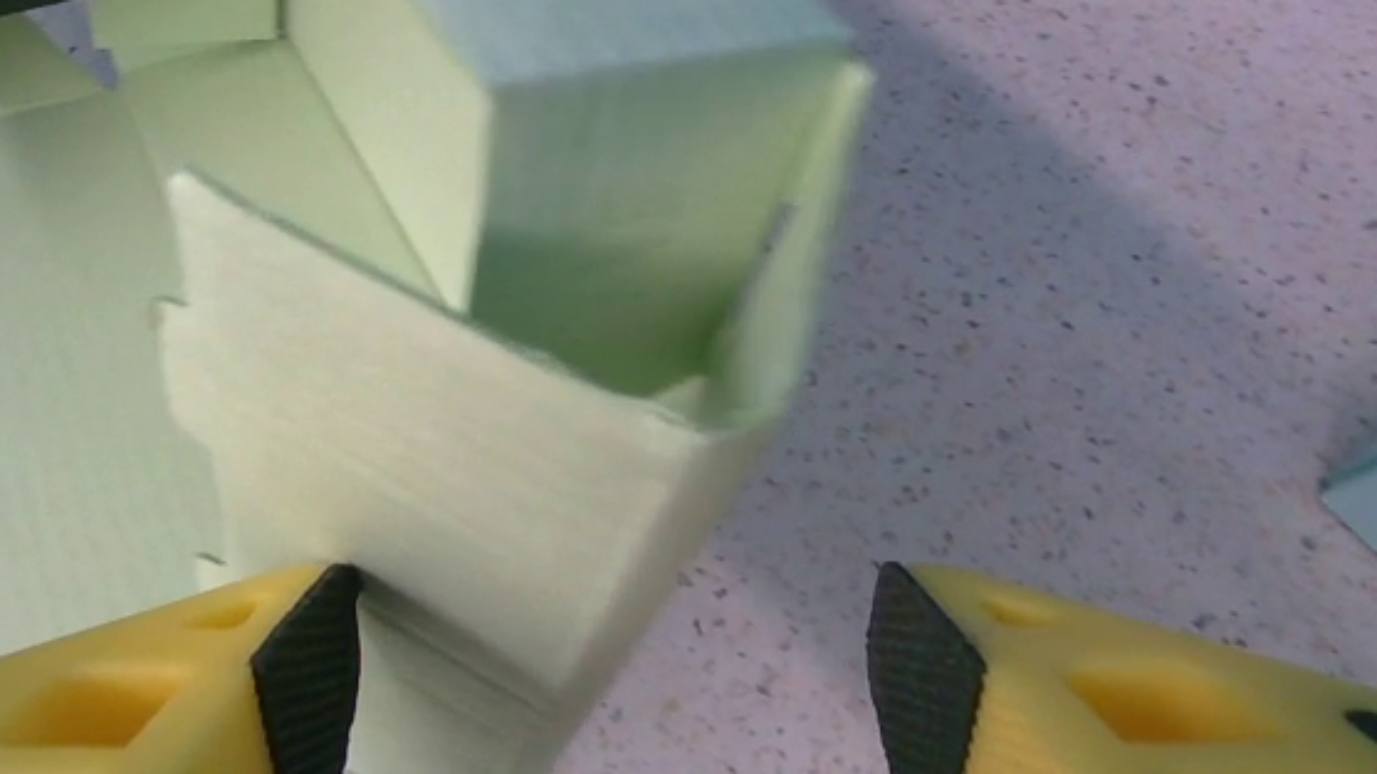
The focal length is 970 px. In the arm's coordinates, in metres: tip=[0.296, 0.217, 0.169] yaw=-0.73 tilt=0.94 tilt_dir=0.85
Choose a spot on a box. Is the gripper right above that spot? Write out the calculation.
Box: at (522, 25)
Spot straight below the gripper: (613, 614)
Error right in the image ≈ -0.006 m
Error up in the image ≈ 0.036 m
Image right, in the arm's axes = (cos(yaw), sin(yaw)) = (cos(-0.73), sin(-0.73)) = (0.745, -0.667)
Image up, in the arm's axes = (-sin(yaw), cos(yaw)) = (0.667, 0.745)
Move = error right × image right + error up × image up = -0.006 × (0.745, -0.667) + 0.036 × (0.667, 0.745) = (0.020, 0.031) m
Goal = tip + move = (0.296, 0.217) + (0.020, 0.031) = (0.316, 0.248) m
Length of the move = √(0.020² + 0.031²) = 0.037 m
Lined up (within 0.02 m)? 0.037 ≥ 0.02, so no
